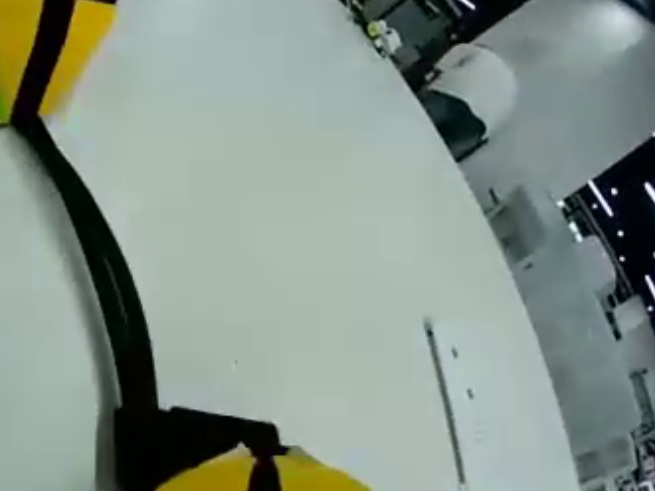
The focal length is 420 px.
less depth (point column 545, row 96 vs point column 10, row 466): point column 10, row 466
sensor-to-point column 374, row 394 distance (millimetres): 196
extra camera distance point column 361, row 139 compared to point column 305, row 414 (millimetres): 270
distance camera to point column 125, row 268 (millimetres): 115
point column 175, row 490 depth (from camera) (millimetres): 74
true distance point column 361, row 139 to point column 545, row 96 (millimetres): 2676
